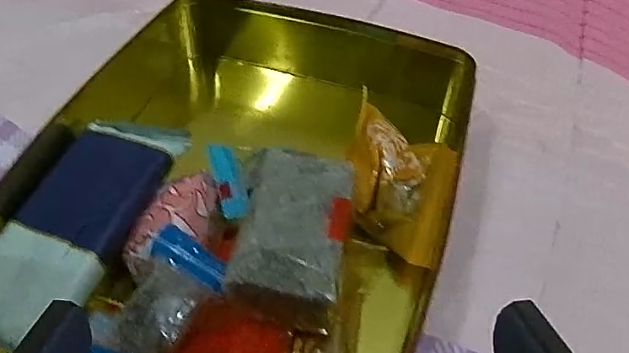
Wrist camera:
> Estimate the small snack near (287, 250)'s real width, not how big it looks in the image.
3.4 cm.
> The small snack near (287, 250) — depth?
16.7 cm.
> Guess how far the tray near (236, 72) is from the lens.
31.4 cm.
